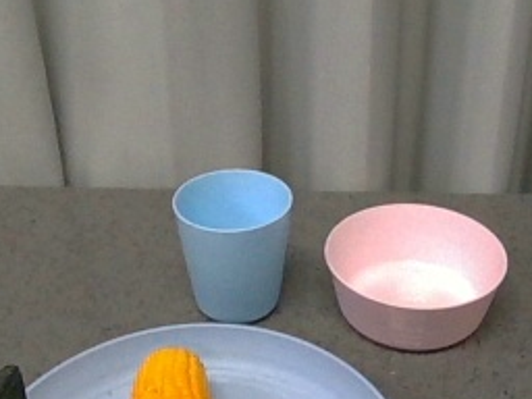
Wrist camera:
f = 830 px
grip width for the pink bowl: 11.3 centimeters
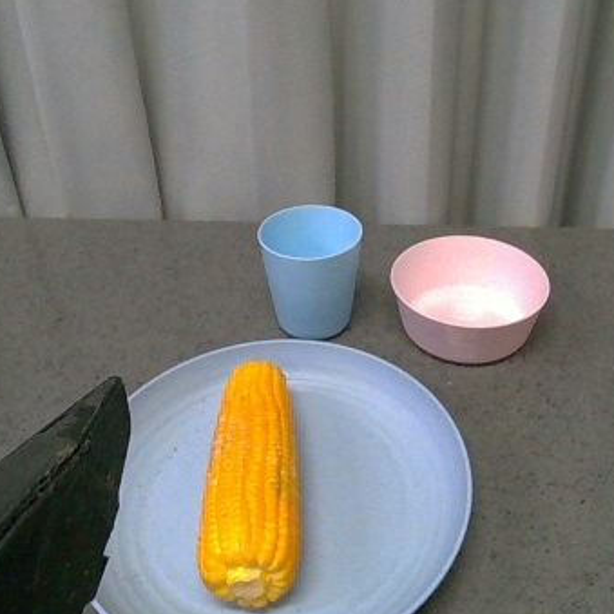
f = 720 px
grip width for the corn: 4.8 centimeters
